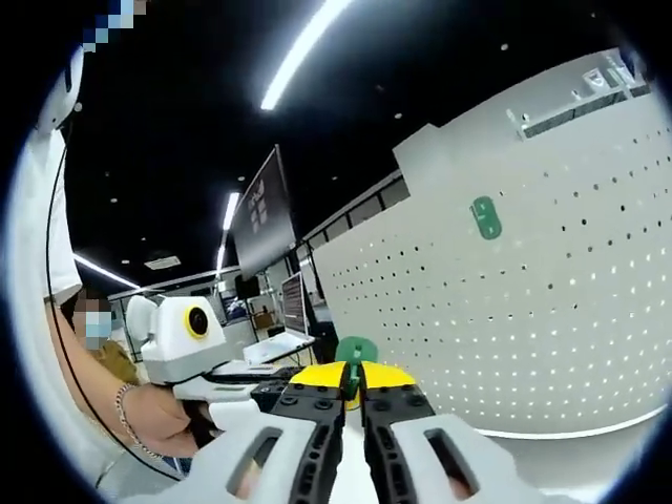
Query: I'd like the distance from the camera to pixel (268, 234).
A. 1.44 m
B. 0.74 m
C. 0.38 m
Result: B
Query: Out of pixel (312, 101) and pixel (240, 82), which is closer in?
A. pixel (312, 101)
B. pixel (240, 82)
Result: B
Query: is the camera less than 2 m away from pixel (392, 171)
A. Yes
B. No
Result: B
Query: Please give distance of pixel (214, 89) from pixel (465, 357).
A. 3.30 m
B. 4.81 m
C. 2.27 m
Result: C
